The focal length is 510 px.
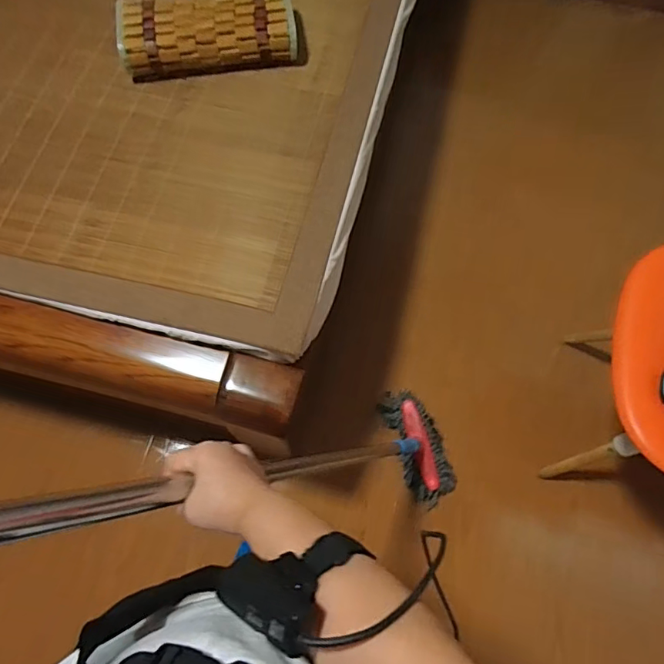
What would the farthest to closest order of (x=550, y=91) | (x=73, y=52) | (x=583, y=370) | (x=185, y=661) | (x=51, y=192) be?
(x=550, y=91) → (x=583, y=370) → (x=73, y=52) → (x=51, y=192) → (x=185, y=661)

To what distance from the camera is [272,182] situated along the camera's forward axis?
0.913 meters

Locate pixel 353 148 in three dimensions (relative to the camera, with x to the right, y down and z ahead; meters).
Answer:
(0.040, -0.344, 0.951)

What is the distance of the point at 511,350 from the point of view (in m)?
1.288

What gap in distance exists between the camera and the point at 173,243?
2.897 feet

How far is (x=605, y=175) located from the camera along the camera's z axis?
1.656 meters

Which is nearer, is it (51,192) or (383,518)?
(51,192)

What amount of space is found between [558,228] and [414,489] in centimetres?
90.9

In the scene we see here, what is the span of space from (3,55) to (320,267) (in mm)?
793

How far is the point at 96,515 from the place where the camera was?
0.370 metres

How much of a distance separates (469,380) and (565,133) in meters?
1.037

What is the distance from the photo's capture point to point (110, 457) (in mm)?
1411

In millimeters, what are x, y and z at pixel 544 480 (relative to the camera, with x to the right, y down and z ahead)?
(501, 350, 1203)

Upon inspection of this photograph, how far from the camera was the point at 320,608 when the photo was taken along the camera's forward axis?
12.95 inches

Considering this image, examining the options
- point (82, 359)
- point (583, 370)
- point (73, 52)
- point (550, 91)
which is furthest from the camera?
point (550, 91)

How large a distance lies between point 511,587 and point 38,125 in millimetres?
1342

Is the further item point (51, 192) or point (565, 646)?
point (565, 646)

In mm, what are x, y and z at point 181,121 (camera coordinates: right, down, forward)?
(-283, -397, 957)

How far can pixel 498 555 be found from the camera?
1.115 metres

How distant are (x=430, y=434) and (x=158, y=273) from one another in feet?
2.408

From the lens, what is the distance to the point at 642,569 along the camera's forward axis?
3.766 ft

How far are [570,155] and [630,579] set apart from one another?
1283 mm

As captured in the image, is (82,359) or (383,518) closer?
(82,359)
